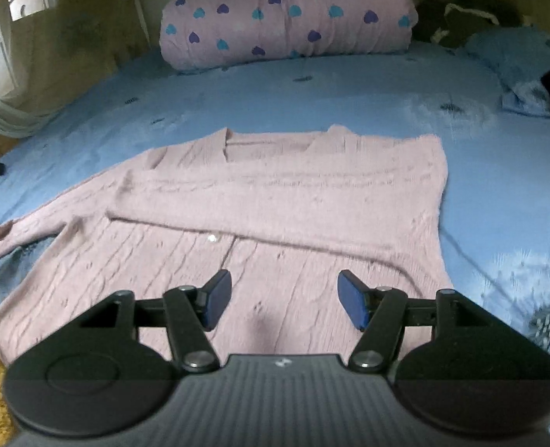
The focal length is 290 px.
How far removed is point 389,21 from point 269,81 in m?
0.41

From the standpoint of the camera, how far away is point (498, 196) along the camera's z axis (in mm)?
235

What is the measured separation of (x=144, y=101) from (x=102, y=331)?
89.4cm

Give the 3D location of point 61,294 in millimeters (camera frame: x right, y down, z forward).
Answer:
(-219, 76, 230)

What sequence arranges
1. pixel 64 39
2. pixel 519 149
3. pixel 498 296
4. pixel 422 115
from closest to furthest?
pixel 498 296 → pixel 519 149 → pixel 422 115 → pixel 64 39

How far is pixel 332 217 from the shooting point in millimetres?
258

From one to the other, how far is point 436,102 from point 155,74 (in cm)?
120.5

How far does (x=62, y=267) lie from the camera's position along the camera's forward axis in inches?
10.14

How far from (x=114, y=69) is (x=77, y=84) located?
0.28 meters

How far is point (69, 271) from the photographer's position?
0.25 m

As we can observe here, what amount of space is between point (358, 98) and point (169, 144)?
0.35m

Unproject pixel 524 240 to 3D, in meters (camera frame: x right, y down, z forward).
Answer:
(0.226, 0.020, 0.189)

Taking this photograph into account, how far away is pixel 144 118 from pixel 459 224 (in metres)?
0.69

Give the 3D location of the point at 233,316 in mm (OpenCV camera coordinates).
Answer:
(-30, 66, 196)

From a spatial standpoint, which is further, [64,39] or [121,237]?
[64,39]

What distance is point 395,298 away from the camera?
8.7 centimetres

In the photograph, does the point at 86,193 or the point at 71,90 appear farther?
the point at 71,90

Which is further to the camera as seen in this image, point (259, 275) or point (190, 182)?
point (190, 182)

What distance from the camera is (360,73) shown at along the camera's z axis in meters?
0.61

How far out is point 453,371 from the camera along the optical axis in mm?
46

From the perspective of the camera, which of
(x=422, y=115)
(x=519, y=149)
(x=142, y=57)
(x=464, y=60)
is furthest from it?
(x=142, y=57)

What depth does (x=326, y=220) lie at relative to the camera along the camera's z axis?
10.06 inches

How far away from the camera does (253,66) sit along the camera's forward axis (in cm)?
81.1
